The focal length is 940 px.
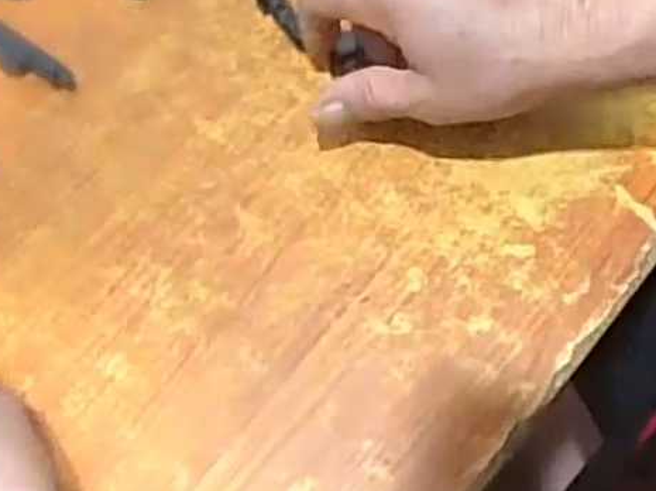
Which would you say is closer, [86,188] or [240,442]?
[240,442]

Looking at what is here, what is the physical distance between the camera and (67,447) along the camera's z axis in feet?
1.291

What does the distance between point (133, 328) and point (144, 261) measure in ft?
0.101

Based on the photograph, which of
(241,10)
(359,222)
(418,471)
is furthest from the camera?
(241,10)

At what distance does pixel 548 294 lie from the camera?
390 mm

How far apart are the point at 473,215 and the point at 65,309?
18.3 cm

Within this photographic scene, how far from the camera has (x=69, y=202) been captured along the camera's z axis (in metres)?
0.438

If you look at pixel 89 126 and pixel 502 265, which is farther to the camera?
pixel 89 126

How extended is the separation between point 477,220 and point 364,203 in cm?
5.1

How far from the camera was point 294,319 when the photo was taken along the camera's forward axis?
1.317 ft

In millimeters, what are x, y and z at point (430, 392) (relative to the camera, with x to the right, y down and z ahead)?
(42, 59, 378)

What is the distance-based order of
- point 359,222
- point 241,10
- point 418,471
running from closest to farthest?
point 418,471
point 359,222
point 241,10

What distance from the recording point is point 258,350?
15.68 inches

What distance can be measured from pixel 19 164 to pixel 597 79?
268mm

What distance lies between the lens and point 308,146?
1.414 feet

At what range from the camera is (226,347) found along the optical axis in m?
0.401

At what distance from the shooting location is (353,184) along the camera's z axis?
0.422 metres

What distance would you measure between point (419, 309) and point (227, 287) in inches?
3.33

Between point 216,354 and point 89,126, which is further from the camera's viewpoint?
point 89,126

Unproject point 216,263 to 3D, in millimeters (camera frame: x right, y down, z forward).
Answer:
(-49, 8, 417)

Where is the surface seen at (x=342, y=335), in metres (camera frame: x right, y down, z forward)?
(0.006, 0.038, 0.395)

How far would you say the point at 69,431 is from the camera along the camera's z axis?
0.396 metres

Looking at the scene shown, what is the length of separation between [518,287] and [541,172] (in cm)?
5.4
